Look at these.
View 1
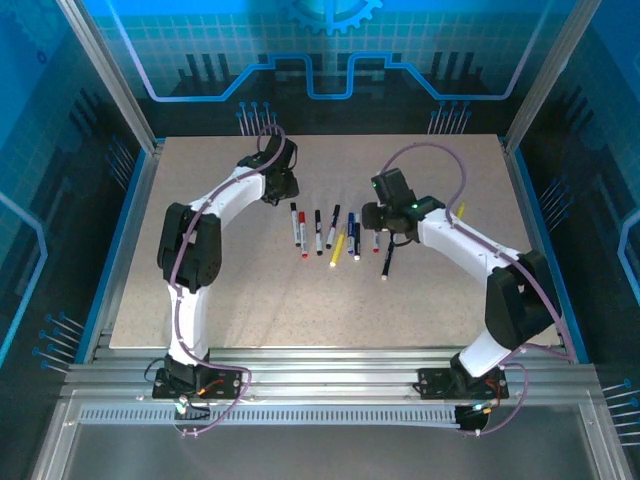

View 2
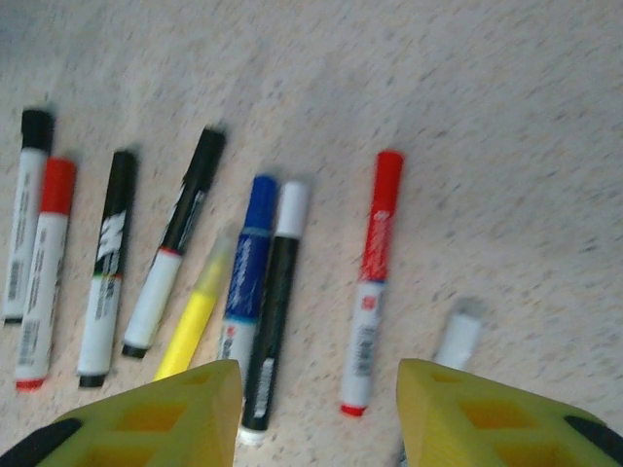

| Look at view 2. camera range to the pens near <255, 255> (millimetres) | 212 |
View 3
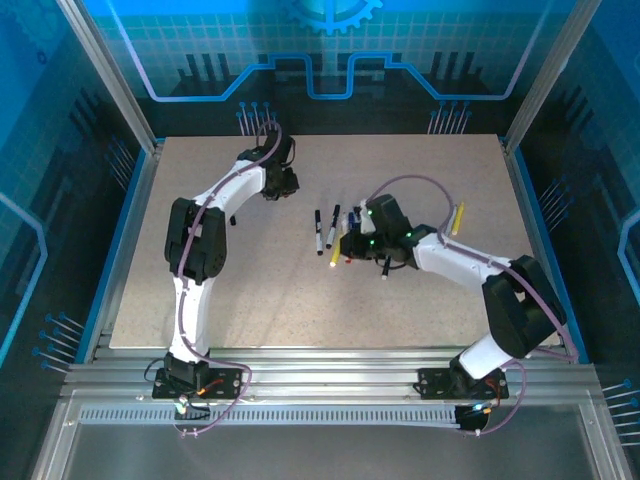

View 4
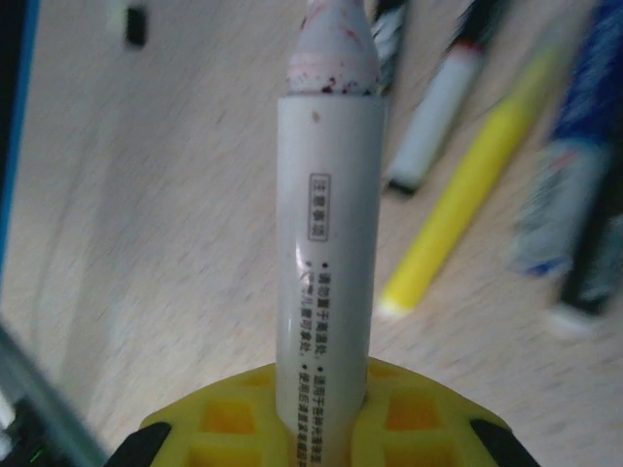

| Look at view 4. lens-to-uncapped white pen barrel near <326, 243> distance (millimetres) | 57 |
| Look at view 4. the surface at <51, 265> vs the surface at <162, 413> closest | surface at <162, 413> |
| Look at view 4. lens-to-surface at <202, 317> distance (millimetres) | 266 |
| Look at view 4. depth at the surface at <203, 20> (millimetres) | 278 |
